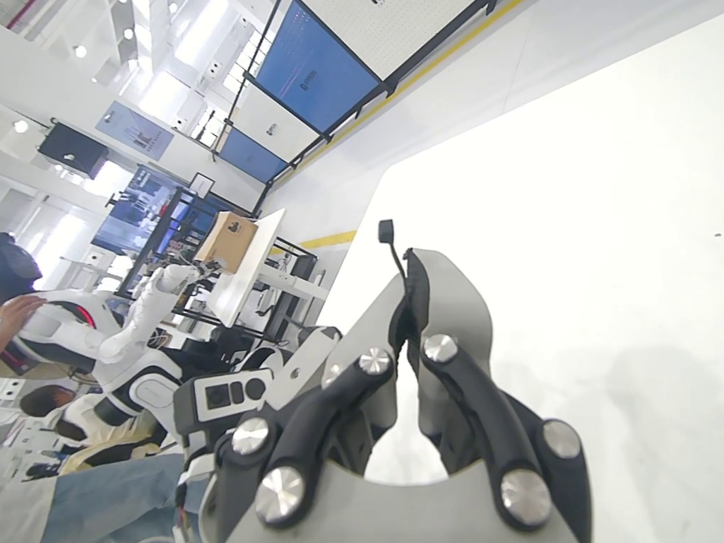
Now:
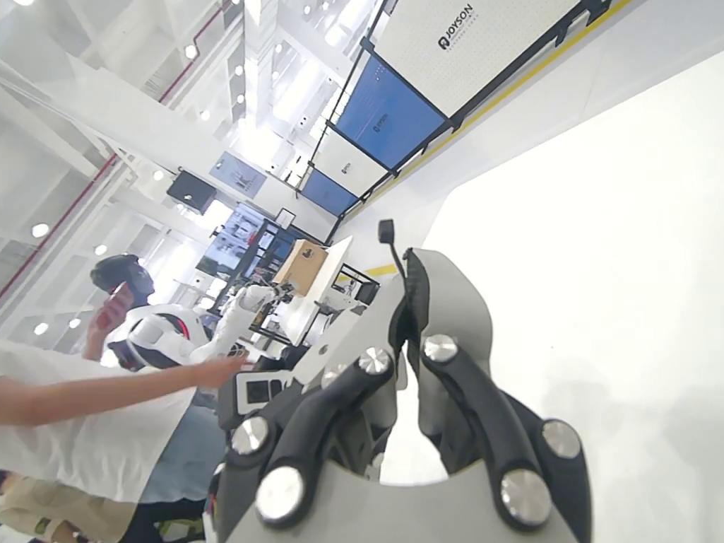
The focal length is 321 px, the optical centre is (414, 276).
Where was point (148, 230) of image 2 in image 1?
[16, 197]
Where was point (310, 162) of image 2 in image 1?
[227, 120]
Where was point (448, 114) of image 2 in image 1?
[382, 77]
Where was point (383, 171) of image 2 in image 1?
[314, 135]
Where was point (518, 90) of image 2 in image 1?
[451, 57]
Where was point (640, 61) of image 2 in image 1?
[560, 42]
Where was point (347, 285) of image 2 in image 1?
[281, 259]
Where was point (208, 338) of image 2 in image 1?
[120, 325]
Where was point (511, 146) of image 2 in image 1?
[445, 117]
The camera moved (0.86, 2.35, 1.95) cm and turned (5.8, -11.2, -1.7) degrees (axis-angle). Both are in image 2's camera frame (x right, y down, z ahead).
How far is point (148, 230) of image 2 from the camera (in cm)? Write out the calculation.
Same point in image 1: (16, 197)
Lens distortion: too large to triangulate
Estimated depth: about 539.3 cm
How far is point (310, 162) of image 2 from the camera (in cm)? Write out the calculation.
Same point in image 1: (227, 120)
Lens distortion: small
With the camera's turn undone = (227, 120) rotated by (-5.8, 11.2, 1.7) degrees = (312, 166)
Shift in y = 166 - 162 = 4 px, too small to triangulate
Estimated depth: about 470.7 cm
